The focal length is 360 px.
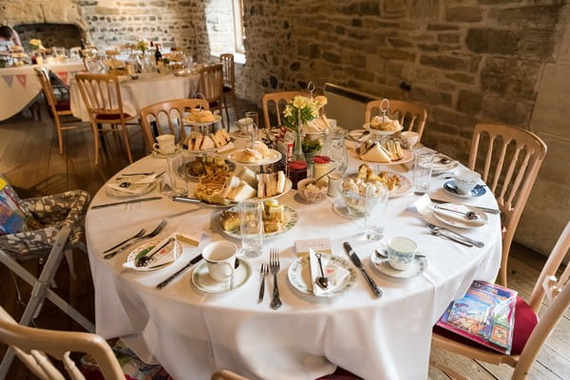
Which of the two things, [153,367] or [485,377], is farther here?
[485,377]

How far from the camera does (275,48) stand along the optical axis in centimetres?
500

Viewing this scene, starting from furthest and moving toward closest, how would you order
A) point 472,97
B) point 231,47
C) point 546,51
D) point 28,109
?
point 231,47 > point 28,109 > point 472,97 > point 546,51

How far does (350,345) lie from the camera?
0.93 metres

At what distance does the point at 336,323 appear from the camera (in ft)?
2.94

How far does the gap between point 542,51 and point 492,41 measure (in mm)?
328

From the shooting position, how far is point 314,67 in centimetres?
424

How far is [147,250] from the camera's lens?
43.1 inches

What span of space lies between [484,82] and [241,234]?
2078mm

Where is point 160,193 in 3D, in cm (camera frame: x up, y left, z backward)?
(-1, 51, -146)

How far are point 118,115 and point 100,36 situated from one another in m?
4.62

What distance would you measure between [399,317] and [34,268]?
7.53ft

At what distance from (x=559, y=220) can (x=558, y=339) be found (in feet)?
2.52

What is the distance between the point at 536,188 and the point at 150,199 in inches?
87.9

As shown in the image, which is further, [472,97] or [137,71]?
[137,71]

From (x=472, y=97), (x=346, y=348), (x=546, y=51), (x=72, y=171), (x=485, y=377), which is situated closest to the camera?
(x=346, y=348)

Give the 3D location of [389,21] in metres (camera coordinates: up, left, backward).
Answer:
(1.41, -0.88, -2.97)

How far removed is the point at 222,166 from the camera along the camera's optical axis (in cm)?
156

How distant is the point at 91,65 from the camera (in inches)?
157

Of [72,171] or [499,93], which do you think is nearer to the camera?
[499,93]

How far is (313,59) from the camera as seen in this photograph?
4219mm

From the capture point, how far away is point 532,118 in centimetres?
211

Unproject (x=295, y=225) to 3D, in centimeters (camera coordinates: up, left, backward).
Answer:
(-12, -4, -122)
